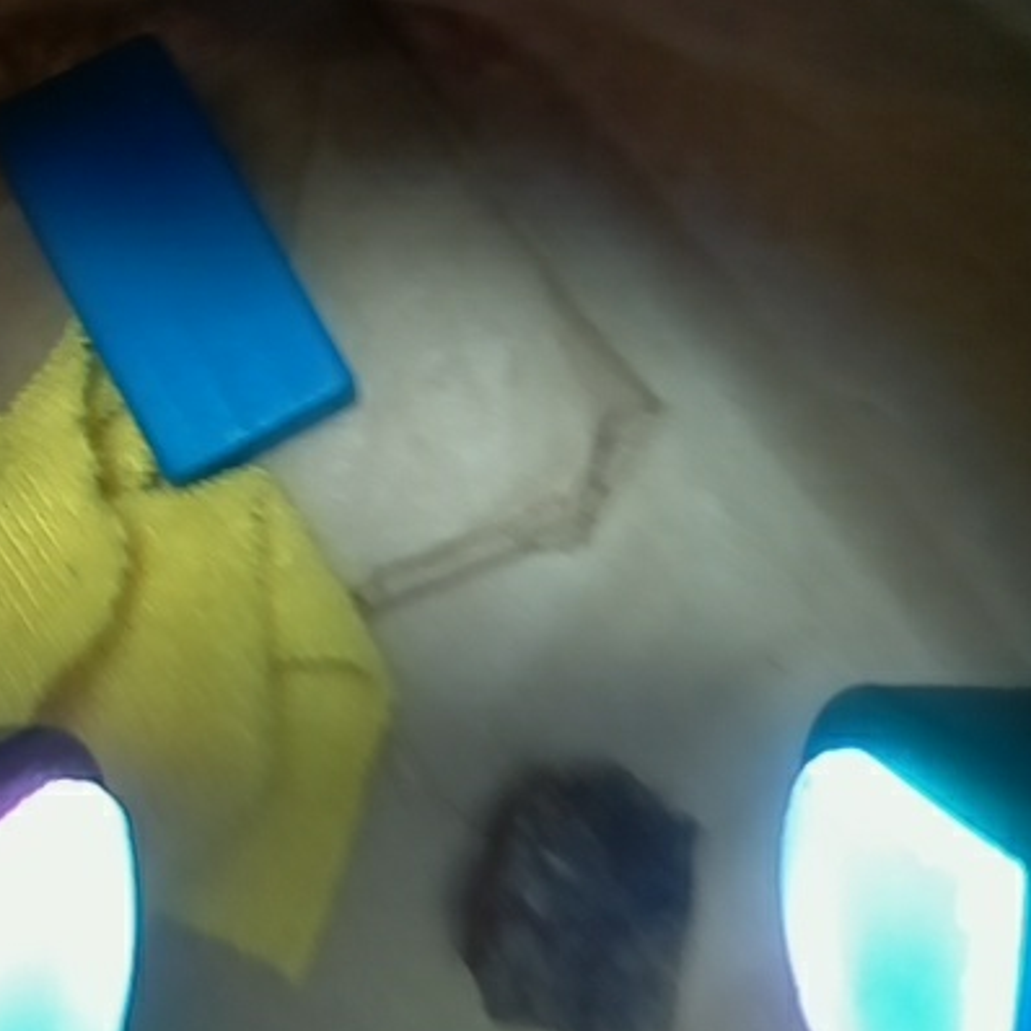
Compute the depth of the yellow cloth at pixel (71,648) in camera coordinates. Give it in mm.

~99 millimeters

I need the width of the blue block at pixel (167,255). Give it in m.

~0.029 meters

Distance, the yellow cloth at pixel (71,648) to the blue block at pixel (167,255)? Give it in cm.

~5.5 centimeters

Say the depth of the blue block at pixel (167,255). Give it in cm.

~11.9 centimeters

